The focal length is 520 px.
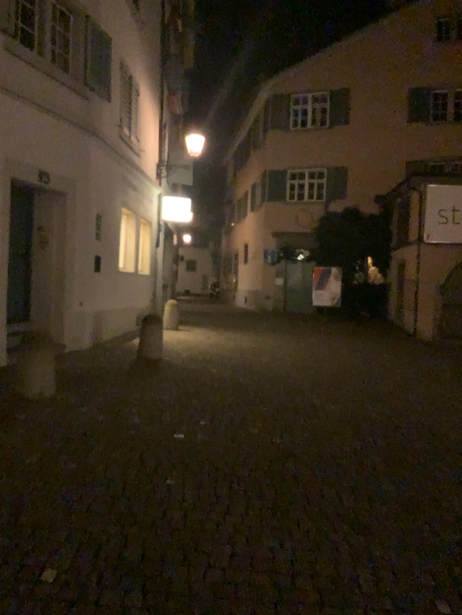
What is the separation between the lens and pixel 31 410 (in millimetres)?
4680

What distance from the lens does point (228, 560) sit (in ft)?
8.64

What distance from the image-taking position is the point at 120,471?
141 inches

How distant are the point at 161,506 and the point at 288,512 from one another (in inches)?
30.9

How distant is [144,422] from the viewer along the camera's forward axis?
463 centimetres

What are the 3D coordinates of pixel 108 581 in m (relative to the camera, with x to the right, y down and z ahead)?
(-0.56, 1.29, 2.39)

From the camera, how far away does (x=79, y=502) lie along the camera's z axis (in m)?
3.10

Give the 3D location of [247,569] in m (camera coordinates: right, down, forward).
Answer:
(0.09, 1.33, 2.56)

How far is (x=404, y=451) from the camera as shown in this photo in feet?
14.5

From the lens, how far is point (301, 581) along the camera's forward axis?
8.19 ft

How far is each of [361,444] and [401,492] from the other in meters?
0.94

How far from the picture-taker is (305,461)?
4078 millimetres

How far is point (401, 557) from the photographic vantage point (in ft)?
9.14

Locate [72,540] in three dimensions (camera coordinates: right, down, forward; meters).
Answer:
(-0.82, 1.24, 2.69)
